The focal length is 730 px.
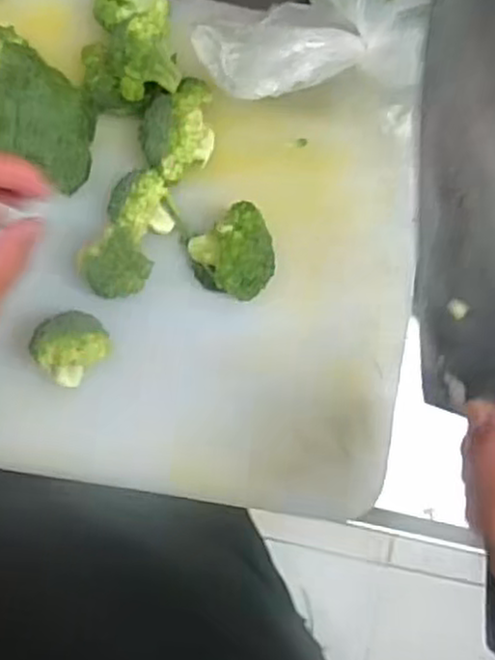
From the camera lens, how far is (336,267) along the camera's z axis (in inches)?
20.22

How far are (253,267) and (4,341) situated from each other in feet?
0.549

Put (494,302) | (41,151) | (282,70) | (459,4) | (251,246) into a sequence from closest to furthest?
(459,4)
(494,302)
(282,70)
(41,151)
(251,246)

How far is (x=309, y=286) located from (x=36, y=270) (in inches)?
7.31

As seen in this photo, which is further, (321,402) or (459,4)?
(321,402)

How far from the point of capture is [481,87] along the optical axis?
318 mm

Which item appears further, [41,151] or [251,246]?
[251,246]

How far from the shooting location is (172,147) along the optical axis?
1.525 feet

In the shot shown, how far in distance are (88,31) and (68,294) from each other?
18.0 cm

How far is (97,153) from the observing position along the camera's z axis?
492mm

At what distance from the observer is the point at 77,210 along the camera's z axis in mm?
484

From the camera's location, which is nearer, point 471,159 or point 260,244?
point 471,159

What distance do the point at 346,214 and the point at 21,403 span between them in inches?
10.17

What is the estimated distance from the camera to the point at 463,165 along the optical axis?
0.334 metres

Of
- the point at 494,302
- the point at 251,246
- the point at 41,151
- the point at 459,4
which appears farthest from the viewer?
the point at 251,246

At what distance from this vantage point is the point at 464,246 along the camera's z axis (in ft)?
1.137

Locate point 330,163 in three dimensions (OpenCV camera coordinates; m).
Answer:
(0.059, -0.120, 0.527)

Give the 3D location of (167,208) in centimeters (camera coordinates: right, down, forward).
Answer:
(-5.5, -8.3, 49.6)

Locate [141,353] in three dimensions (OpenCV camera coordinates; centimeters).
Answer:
(-7.0, 1.6, 47.7)

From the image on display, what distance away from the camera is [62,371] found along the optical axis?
46.3 cm

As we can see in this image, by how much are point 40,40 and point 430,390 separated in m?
0.337

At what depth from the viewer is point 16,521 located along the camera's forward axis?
1.342ft

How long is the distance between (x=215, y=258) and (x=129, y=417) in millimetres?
119
